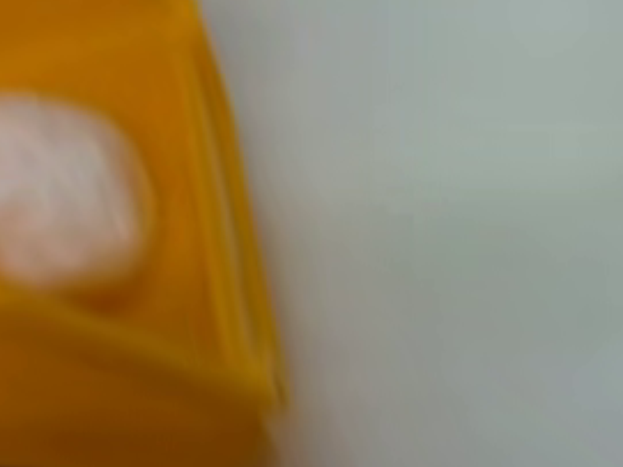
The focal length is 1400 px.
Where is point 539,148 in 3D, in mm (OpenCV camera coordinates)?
(73, -27, 446)

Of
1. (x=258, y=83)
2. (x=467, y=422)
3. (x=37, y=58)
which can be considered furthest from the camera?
(x=258, y=83)

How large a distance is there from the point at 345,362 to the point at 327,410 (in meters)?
0.017

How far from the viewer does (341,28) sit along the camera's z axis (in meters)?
0.505

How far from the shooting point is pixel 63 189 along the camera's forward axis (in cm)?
40.2

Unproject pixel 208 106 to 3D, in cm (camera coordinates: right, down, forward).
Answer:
(-3.0, -3.7, 41.6)

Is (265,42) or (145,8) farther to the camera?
(265,42)

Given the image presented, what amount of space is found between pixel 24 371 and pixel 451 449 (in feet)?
0.411

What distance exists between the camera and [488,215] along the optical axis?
431 millimetres

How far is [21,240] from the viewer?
0.399m

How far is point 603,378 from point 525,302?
3.6cm

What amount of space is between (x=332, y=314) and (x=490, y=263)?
50 mm

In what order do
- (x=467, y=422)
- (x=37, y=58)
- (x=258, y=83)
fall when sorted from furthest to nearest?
(x=258, y=83) → (x=37, y=58) → (x=467, y=422)

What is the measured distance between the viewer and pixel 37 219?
1.308ft

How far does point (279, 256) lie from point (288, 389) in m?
0.051

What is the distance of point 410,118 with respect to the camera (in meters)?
0.466

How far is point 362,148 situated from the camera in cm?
46.1

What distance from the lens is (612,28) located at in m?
0.478

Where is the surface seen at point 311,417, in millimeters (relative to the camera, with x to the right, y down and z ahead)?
(0, 51, 394)

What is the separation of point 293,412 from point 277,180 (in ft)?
0.303

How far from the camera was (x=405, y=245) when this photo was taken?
429 millimetres

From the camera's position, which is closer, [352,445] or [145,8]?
[352,445]
